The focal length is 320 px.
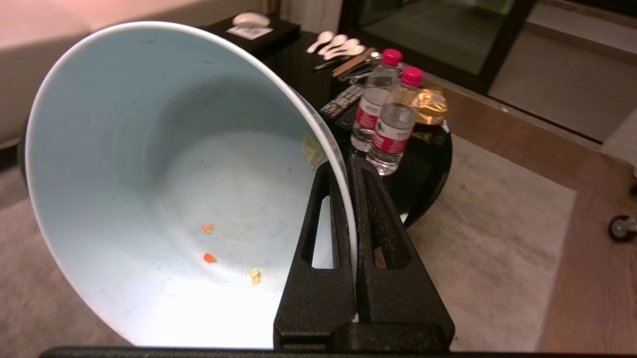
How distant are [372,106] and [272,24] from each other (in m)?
0.667

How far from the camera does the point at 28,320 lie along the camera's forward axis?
783 mm

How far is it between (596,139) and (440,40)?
3.156ft

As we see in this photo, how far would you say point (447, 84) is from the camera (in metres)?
1.906

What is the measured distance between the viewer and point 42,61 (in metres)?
0.988

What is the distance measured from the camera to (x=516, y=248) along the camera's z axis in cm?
109.7

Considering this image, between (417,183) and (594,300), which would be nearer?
(417,183)

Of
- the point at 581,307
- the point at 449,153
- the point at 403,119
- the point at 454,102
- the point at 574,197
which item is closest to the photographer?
the point at 403,119

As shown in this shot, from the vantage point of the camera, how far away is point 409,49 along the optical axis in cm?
196.8

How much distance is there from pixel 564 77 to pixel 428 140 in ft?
6.314

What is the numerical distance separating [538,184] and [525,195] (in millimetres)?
117

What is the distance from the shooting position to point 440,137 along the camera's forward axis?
0.764m

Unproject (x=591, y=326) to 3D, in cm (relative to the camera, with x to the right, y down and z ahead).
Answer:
(81.3, 43.0, 93.9)

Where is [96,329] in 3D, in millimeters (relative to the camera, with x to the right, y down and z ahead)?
(-544, 363, 780)

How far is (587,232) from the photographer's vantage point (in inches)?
47.10

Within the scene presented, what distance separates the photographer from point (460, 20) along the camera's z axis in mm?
1721

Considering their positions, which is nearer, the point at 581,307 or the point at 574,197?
the point at 581,307

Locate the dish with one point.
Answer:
(150, 149)
